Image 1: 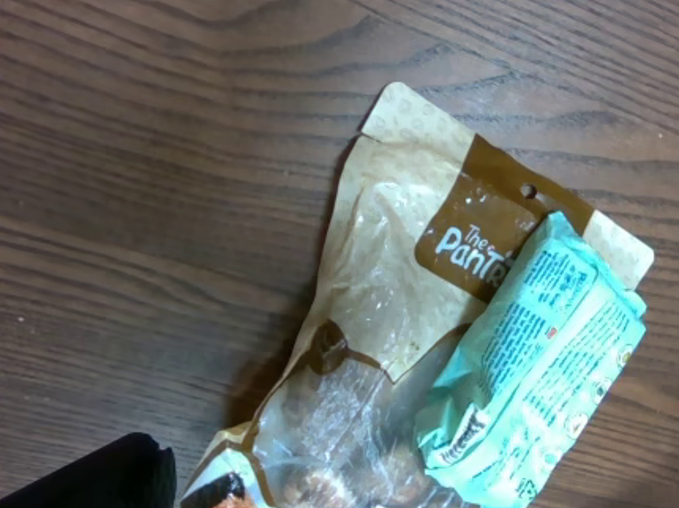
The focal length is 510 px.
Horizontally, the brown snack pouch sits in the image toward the right.
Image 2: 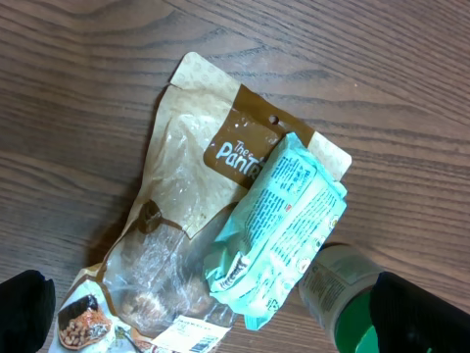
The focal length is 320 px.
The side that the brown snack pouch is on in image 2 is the left.
